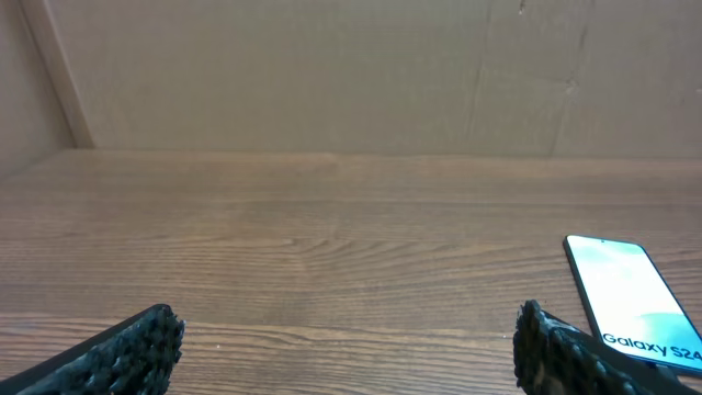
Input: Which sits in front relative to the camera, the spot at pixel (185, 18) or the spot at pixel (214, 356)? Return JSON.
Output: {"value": "spot at pixel (214, 356)"}
